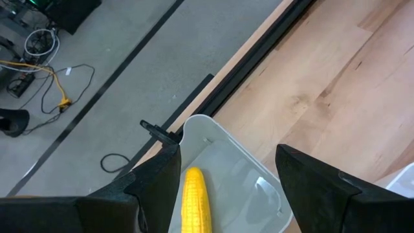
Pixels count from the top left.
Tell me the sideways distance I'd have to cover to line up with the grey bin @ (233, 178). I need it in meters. Right: 0.022 meters.
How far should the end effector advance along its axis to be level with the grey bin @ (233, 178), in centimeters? 13.4 centimeters.
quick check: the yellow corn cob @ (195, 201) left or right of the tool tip Left.
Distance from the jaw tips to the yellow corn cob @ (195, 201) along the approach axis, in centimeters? 10.4 centimeters.
